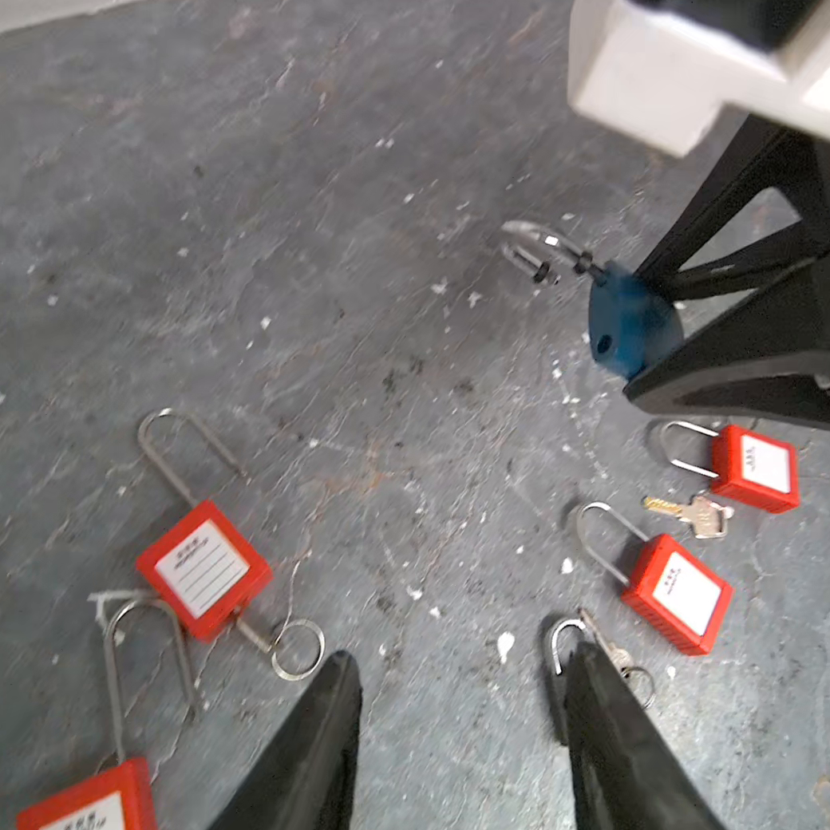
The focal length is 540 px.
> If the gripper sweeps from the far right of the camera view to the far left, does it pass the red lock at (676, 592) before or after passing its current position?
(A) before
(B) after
(A)
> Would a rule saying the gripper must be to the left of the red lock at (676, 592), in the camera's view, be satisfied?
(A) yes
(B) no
(A)
